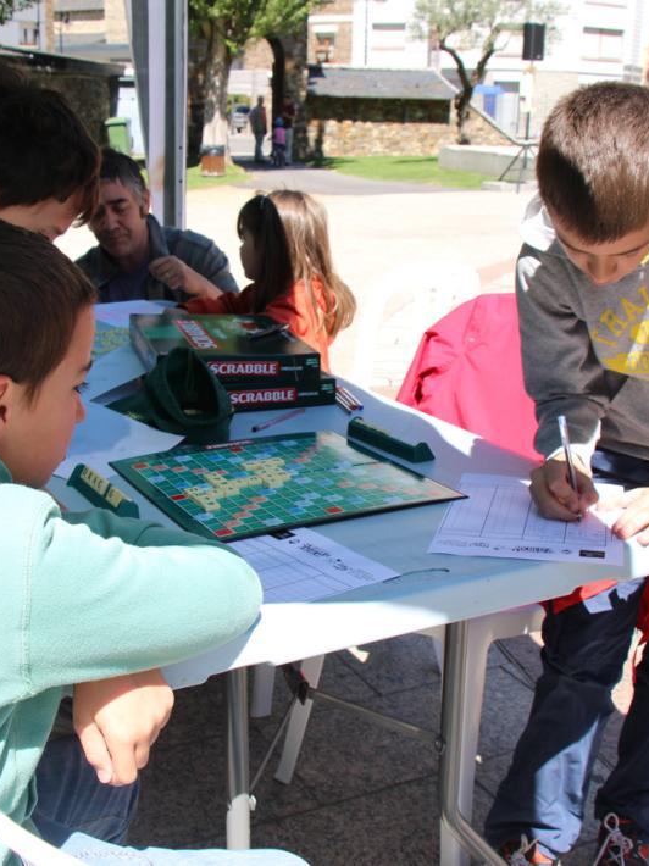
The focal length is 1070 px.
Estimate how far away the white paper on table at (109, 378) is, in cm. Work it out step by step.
Endpoints: (81, 394), (141, 362)
True size: about 16.6 cm
Size in the image = sqrt((141 - 81)^2 + (394 - 362)^2) = 68 px
Distance = focal length * true size / size in the image = 1070 * 16.6 / 68 = 261.2 cm
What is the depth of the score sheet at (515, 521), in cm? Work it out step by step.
Endpoints: (434, 534), (623, 547)
True size: about 28.8 cm
Size in the image = sqrt((623 - 434)^2 + (547 - 534)^2) = 189 px
Distance = focal length * true size / size in the image = 1070 * 28.8 / 189 = 163.0 cm
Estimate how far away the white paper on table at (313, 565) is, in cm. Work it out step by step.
Endpoints: (263, 600), (397, 573)
True size: about 18.9 cm
Size in the image = sqrt((397 - 263)^2 + (600 - 573)^2) = 137 px
Distance = focal length * true size / size in the image = 1070 * 18.9 / 137 = 147.6 cm
